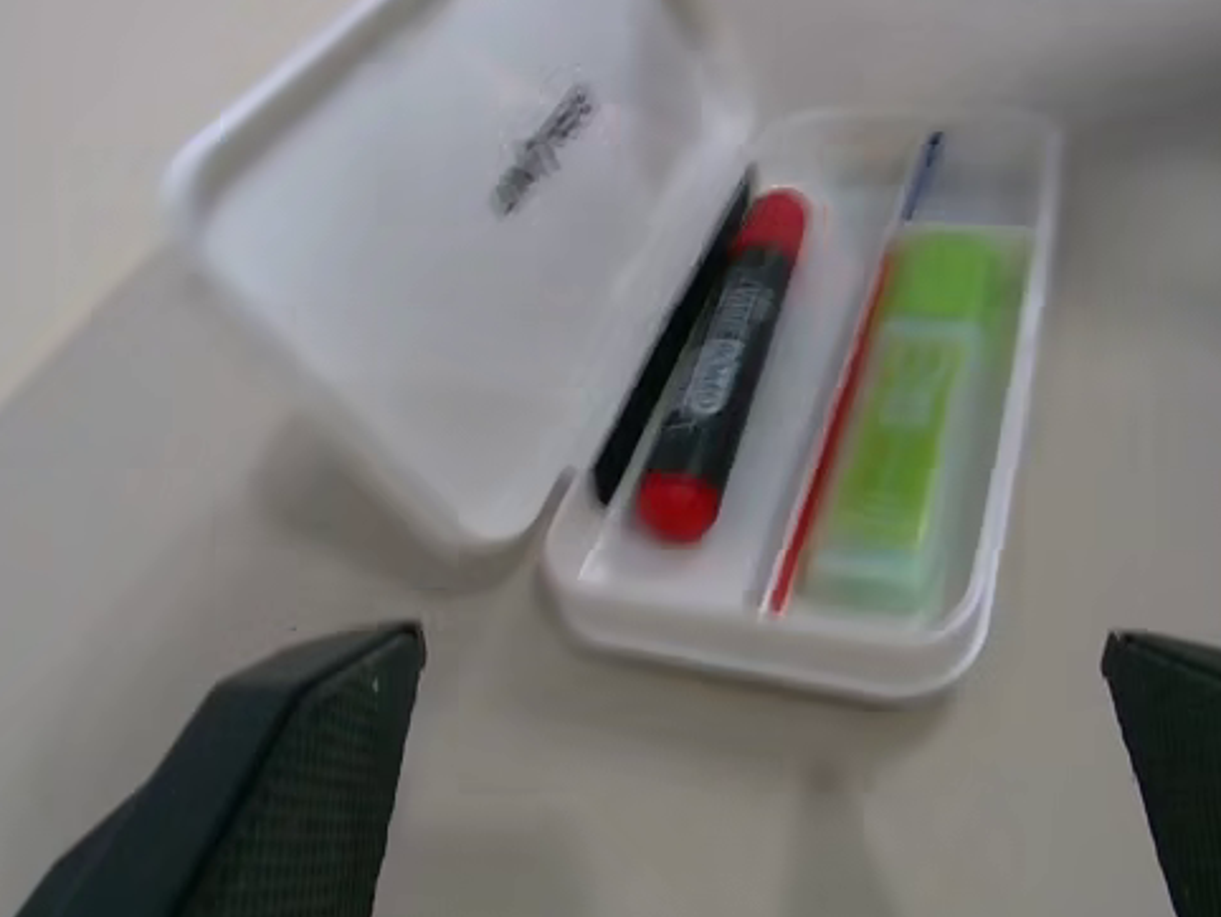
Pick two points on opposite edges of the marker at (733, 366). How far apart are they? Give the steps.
Real span ≈ 1.9 cm
Edges: (687, 352), (762, 376)
Apparent span = √((762 − 687)² + (376 − 352)²) = 79 px
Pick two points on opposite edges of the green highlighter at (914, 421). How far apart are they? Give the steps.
Real span ≈ 2.4 cm
Edges: (859, 408), (973, 436)
Apparent span = √((973 − 859)² + (436 − 408)²) = 117 px
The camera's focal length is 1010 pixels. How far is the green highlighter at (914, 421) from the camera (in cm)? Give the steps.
Depth = focal length × real span ÷ apparent span = 1010 × 2.4 ÷ 117 = 20.7 cm
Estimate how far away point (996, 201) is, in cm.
26.2
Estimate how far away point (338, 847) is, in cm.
7.9
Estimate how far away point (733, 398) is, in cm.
22.1
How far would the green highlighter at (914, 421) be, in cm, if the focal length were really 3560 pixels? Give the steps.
Depth = focal length × real span ÷ apparent span = 3560 × 2.4 ÷ 117 = 73.0 cm
